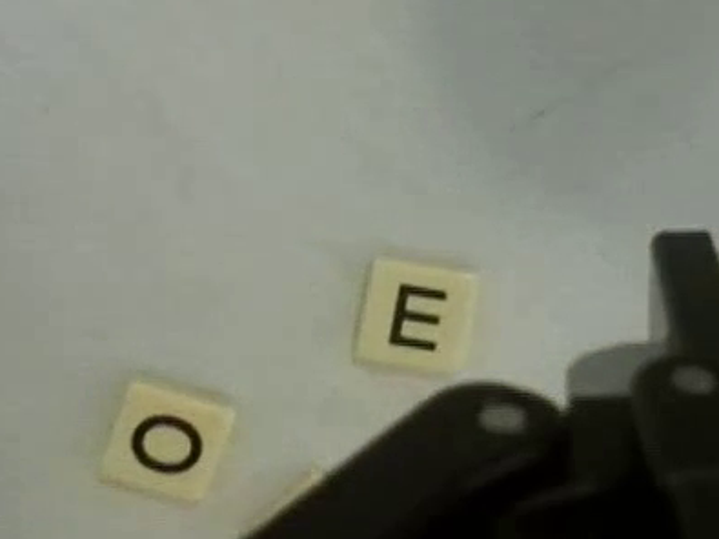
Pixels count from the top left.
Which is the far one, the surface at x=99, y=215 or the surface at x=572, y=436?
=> The surface at x=99, y=215.
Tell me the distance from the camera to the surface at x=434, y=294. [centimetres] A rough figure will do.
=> 23 cm.
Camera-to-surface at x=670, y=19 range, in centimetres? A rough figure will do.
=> 21 cm.
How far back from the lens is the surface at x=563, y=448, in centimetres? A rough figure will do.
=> 12 cm.
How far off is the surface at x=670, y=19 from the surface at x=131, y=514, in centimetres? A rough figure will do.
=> 13 cm.
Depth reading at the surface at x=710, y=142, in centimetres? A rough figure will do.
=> 22 cm.
